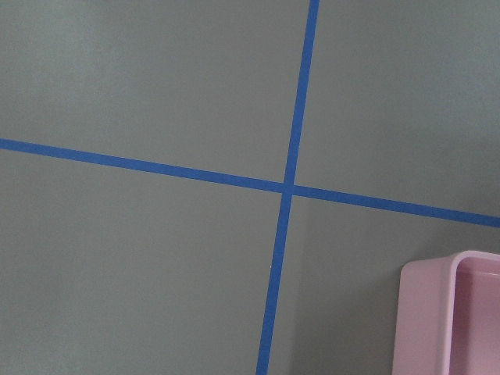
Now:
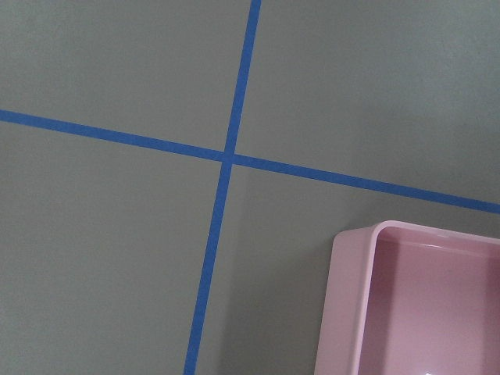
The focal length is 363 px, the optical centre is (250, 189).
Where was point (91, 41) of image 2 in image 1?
[156, 84]
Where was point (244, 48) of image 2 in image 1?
[299, 82]
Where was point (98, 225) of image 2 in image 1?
[165, 258]
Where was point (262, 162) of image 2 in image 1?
[323, 193]
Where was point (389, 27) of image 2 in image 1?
[445, 54]
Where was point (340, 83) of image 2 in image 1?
[397, 111]
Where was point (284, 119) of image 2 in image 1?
[343, 149]
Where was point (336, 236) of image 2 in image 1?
[403, 267]
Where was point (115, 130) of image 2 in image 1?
[179, 165]
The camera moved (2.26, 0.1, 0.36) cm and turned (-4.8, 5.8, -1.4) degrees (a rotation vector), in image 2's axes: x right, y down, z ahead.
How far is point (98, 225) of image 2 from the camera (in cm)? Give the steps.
Same point in image 1: (165, 258)
Lens distortion: small
Without the rotation = (165, 258) rotated by (4.8, -5.8, 1.4) degrees = (125, 226)
Parallax in x = 125 - 98 = 27 px
Pixels from centre = 125 - 250 = -125 px
Depth = (focal length * move right - pixels from centre * move ahead) / parallax = (363 * 2.26 - (-125) * 0.36) / 27 = (820.38 - (-45)) / 27 = 865.38 / 27 = 32.1 cm
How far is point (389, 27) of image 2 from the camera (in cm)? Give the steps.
Same point in image 1: (445, 54)
Lens distortion: small
Without the rotation = (445, 54) rotated by (4.8, -5.8, 1.4) degrees = (409, 30)
Parallax in x = 409 - 389 = 20 px
Pixels from centre = 409 - 250 = 159 px
Depth = (focal length * move right - pixels from centre * move ahead) / parallax = (363 * 2.26 - 159 * 0.36) / 20 = (820.38 - 57.24) / 20 = 763.14 / 20 = 38.2 cm
